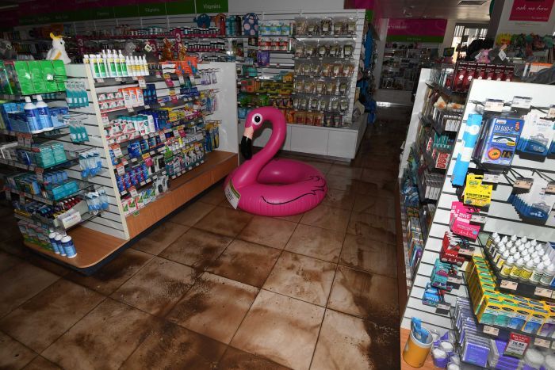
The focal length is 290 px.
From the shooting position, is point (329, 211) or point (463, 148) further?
point (329, 211)

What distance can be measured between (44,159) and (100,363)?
187 centimetres

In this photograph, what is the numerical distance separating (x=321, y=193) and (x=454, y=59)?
14.8 m

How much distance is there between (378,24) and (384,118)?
4176 mm

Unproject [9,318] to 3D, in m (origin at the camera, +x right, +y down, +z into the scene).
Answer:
(-2.42, 1.21, 2.65)

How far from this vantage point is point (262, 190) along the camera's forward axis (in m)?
4.31

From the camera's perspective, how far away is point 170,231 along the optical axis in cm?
396

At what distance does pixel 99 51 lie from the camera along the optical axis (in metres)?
7.95

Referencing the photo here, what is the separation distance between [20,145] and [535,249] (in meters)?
4.14

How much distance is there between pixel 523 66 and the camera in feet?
8.39

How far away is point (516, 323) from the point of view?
1.72 metres

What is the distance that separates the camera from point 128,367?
2.27 meters

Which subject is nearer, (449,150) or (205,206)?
(449,150)

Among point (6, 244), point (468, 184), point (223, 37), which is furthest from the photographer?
point (223, 37)

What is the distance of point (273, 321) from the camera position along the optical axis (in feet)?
8.79

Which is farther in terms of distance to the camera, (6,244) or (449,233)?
(6,244)

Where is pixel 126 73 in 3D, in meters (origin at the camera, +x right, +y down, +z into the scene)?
(-1.63, -1.21, 3.17)

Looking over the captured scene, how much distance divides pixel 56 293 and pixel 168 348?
1.42 meters

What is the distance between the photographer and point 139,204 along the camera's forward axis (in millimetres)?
3617

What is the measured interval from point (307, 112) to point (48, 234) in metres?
5.11

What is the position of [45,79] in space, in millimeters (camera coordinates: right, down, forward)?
(-2052, -933, 2594)

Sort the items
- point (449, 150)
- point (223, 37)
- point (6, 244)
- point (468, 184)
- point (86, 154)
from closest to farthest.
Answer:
1. point (468, 184)
2. point (449, 150)
3. point (86, 154)
4. point (6, 244)
5. point (223, 37)

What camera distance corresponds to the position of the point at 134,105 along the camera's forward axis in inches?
132
